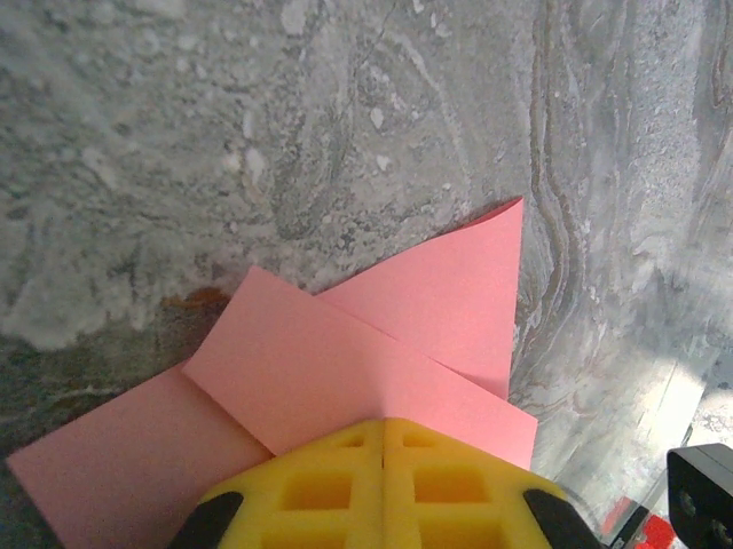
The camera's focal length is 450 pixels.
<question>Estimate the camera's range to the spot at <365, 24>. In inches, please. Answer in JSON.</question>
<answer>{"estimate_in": 2.4}</answer>
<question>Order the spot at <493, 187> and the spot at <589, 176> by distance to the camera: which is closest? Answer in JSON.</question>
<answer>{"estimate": "spot at <493, 187>"}</answer>
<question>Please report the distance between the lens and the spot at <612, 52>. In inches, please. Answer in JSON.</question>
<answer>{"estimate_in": 4.3}</answer>
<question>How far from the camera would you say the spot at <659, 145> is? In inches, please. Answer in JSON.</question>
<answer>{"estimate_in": 6.1}</answer>
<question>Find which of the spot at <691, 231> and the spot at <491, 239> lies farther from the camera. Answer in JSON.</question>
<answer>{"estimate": "spot at <691, 231>"}</answer>
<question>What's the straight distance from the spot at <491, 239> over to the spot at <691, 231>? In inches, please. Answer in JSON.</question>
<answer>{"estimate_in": 7.7}</answer>
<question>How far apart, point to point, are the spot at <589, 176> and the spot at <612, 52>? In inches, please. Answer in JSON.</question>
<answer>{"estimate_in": 1.2}</answer>
